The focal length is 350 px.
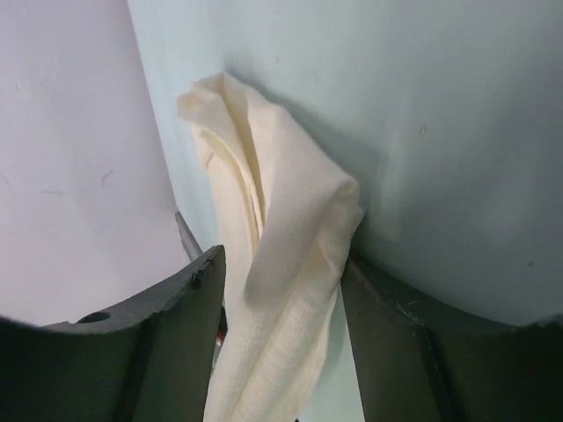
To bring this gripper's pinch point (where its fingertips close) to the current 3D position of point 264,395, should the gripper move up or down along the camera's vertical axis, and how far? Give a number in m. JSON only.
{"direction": "down", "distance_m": 0.067}

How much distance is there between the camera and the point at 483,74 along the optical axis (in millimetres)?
75

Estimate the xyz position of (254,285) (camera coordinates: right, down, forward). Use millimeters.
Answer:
(-12, 27, 130)

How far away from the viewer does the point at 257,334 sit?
14.0cm

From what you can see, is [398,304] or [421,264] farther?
[421,264]

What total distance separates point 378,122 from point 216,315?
0.298 ft

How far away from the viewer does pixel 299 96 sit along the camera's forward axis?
15.0cm

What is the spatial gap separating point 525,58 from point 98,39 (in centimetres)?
70.4

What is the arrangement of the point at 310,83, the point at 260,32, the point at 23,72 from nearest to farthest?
the point at 310,83, the point at 260,32, the point at 23,72

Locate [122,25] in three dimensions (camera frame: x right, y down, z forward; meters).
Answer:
(-0.289, -0.333, 0.603)

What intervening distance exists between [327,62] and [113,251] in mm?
768

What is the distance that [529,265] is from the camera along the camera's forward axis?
0.254 ft

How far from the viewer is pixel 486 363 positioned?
4.8cm

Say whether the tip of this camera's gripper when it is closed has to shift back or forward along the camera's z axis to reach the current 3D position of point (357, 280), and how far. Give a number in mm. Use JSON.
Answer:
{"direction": "back", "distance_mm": 32}

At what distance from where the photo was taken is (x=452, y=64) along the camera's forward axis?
3.19 inches

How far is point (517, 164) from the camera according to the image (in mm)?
74

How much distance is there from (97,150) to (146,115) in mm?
117

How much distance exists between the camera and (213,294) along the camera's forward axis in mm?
124

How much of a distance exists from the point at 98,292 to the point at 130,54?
0.52m

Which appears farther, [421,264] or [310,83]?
[310,83]

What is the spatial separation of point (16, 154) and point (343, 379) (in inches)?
27.34

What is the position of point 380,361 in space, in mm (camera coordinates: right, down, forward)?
(25, 39, 89)

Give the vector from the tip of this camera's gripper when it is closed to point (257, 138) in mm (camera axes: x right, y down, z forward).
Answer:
(-12, -52, 12)

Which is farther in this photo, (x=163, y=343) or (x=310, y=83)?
(x=310, y=83)

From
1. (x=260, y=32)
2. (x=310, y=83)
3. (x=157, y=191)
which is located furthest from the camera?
(x=157, y=191)

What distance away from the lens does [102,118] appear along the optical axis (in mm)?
648

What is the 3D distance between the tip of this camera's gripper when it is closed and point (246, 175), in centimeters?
5.5
